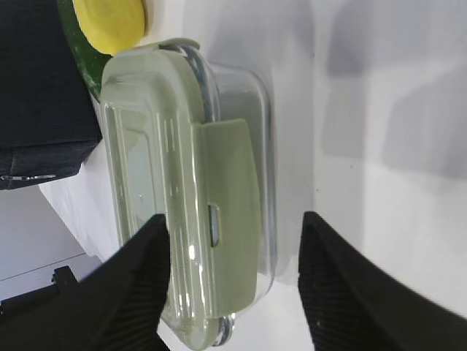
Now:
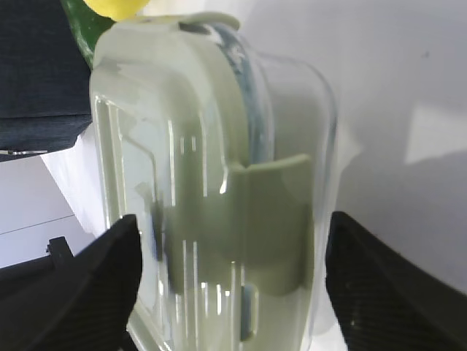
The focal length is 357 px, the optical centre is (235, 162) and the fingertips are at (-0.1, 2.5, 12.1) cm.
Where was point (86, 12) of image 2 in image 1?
[90, 52]
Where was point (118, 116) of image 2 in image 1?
[121, 115]
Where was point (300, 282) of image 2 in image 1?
[250, 205]
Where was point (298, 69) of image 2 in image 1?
[239, 72]
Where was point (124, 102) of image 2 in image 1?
[126, 102]
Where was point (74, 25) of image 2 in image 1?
[81, 64]
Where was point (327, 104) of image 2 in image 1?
[262, 94]
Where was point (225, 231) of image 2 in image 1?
[193, 166]
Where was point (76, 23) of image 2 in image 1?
[82, 61]
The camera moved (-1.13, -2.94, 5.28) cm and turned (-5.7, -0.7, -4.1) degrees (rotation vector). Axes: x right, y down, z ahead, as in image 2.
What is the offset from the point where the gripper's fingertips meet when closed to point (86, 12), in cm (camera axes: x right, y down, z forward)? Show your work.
In image 1: (90, 52)
Lens distortion: small
Without the rotation = (90, 52) rotated by (5.7, 0.7, 4.1) degrees = (99, 2)
Parallax in x = 99 - 86 = 13 px
Pixels from centre = 99 - 235 = -136 px
Depth = (focal length * move right - pixels from centre * move ahead) / parallax = (357 * (-1.13) - (-136) * 5.28) / 13 = (-403.41 - (-718.08)) / 13 = 314.67 / 13 = 24.2 cm
Right of the camera ~ -10.0 cm
Down from the camera ~ -10.0 cm
Offset = (right, down, depth) - fingertips = (-10.0, -10.0, 24.2) - (-0.1, 2.5, 12.1) = (-9.9, -12.5, 12.1) cm
Between the fingers? no
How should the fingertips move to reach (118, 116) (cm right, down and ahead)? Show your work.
In image 1: (121, 115)
Lens distortion: small
Without the rotation = (121, 115) rotated by (5.7, 0.7, 4.1) degrees = (129, 70)
Parallax in y = 70 - 116 = -46 px
Pixels from centre = 70 - 162 = -92 px
Depth = (focal length * move down - pixels from centre * move ahead) / parallax = (357 * (-2.94) - (-92) * 5.28) / (-46) = (-1049.58 - (-485.76)) / (-46) = -563.82 / (-46) = 12.3 cm
Right of the camera = (x - centre x) * depth / focal length = (118 - 235) * 12.3 / 357 = -4.0 cm
Down from the camera = (y - centre y) * depth / focal length = (116 - 162) * 12.3 / 357 = -1.6 cm
Offset = (right, down, depth) - fingertips = (-4.0, -1.6, 12.3) - (-0.1, 2.5, 12.1) = (-3.9, -4.1, 0.2) cm
Between the fingers? no
